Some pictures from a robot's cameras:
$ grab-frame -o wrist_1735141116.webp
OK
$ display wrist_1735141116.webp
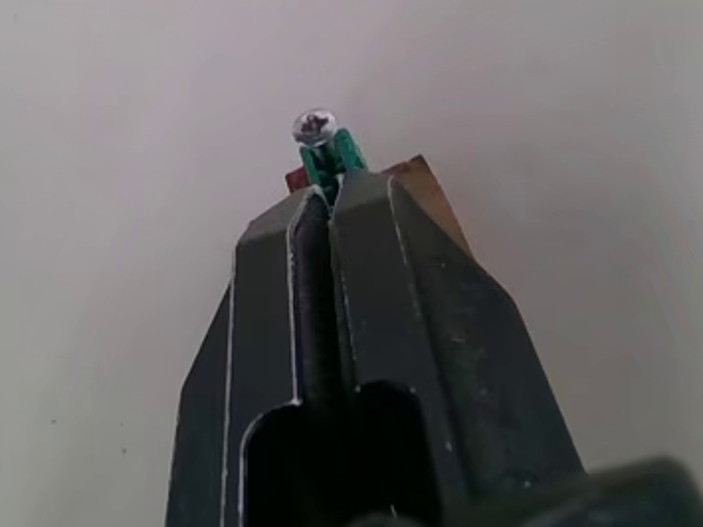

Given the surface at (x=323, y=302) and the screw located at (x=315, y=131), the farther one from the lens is the screw located at (x=315, y=131).
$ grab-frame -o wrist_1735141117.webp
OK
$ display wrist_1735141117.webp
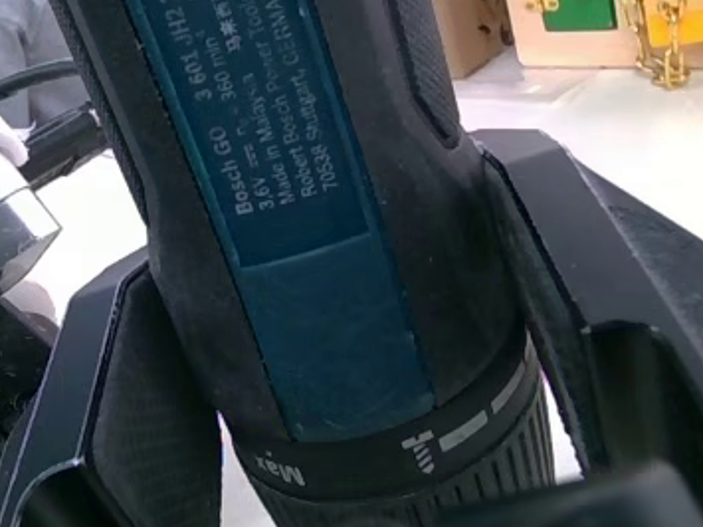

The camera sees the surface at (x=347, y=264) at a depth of 2.8 inches.
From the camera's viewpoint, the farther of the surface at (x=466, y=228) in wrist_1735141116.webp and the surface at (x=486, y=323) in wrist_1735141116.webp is the surface at (x=466, y=228) in wrist_1735141116.webp.
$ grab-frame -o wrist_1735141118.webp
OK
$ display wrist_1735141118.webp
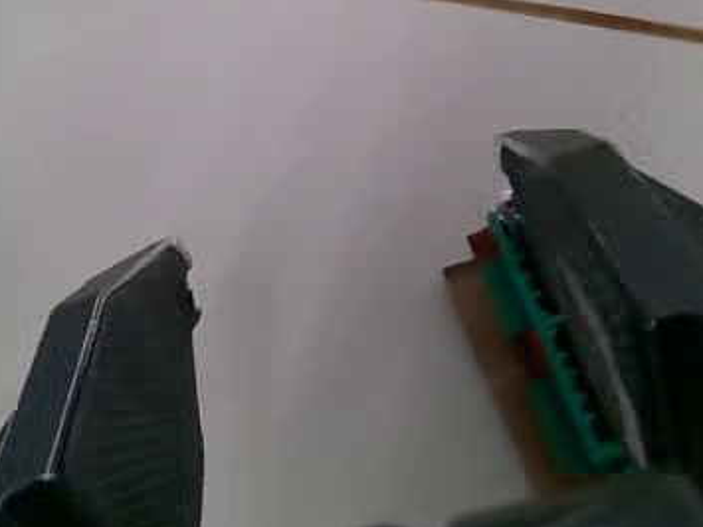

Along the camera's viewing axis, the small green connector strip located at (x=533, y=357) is 4.5 inches out.
